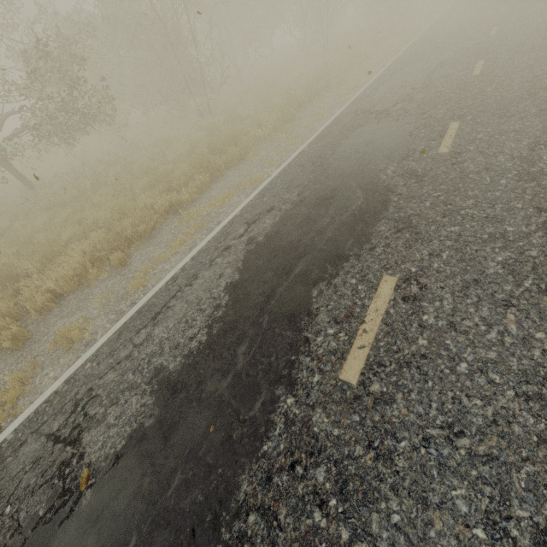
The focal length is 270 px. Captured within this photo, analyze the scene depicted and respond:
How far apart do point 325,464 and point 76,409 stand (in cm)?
310

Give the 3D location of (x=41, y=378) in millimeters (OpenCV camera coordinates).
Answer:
(-3599, 1624, 4242)

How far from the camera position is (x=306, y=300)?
3576 millimetres

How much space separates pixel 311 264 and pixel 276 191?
9.15 feet

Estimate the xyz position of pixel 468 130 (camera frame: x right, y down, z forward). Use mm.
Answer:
(4033, -2957, 5648)

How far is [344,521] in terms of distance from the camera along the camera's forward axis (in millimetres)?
1985

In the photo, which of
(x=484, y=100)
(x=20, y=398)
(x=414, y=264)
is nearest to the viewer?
(x=414, y=264)

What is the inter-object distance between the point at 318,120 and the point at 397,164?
531 centimetres

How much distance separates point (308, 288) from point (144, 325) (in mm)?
2590

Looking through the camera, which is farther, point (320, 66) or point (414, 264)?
point (320, 66)

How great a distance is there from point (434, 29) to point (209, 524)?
2194 centimetres

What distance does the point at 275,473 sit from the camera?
231 cm

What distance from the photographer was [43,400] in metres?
3.72

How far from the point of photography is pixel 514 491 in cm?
188

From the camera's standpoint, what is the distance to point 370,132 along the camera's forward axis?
7.01 metres

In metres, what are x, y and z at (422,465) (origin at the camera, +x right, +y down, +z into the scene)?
(1.14, 1.47, 2.10)

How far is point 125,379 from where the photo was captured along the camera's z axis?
352 cm

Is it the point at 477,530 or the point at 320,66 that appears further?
the point at 320,66

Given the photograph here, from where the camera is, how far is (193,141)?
35.6 ft

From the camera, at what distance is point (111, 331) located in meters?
4.37

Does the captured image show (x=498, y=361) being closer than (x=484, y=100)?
Yes

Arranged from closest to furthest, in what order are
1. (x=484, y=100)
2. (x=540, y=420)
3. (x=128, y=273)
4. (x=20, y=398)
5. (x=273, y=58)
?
(x=540, y=420), (x=20, y=398), (x=128, y=273), (x=484, y=100), (x=273, y=58)

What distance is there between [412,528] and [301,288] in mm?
2501
